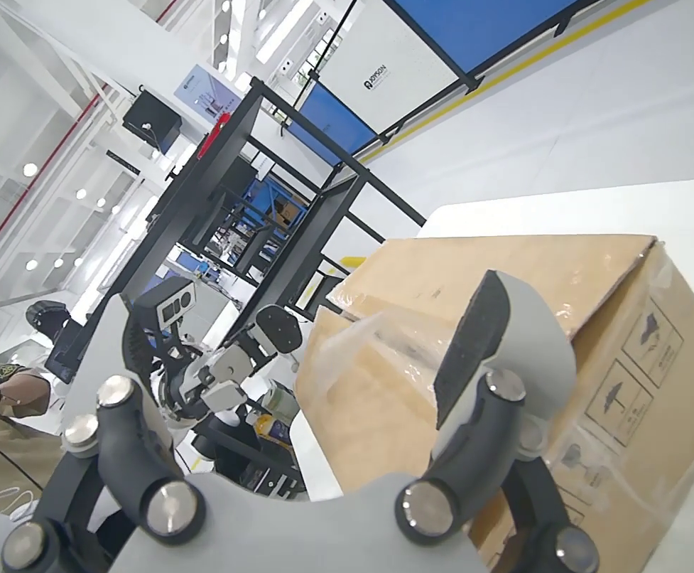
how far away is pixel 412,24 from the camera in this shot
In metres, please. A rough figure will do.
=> 2.38 metres
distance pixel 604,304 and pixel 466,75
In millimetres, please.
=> 3002 millimetres
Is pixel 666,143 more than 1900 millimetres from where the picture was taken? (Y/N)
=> N
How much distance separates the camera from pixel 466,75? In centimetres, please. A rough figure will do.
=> 258 centimetres
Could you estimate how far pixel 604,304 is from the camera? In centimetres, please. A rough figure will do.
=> 19 centimetres
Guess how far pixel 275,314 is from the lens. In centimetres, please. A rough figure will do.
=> 37 centimetres
